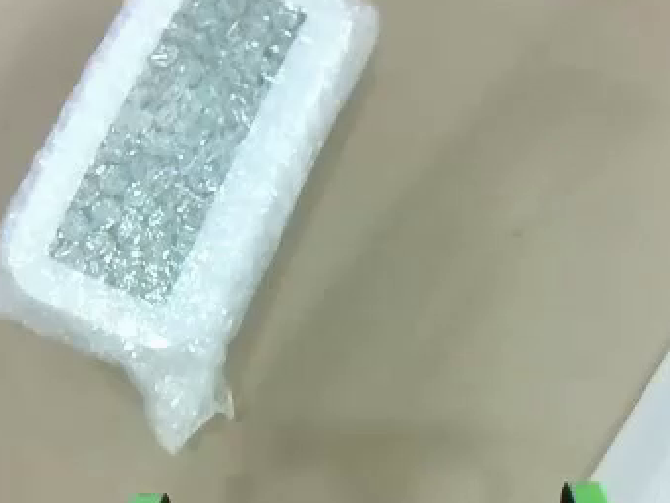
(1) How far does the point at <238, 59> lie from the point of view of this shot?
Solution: about 23 centimeters
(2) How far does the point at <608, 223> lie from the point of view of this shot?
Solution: about 29 centimeters
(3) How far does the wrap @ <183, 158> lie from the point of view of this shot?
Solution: about 22 centimeters
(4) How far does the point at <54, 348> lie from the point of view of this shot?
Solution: about 25 centimeters
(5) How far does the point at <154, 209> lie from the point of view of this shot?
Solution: about 21 centimeters
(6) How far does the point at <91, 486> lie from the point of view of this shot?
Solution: about 24 centimeters
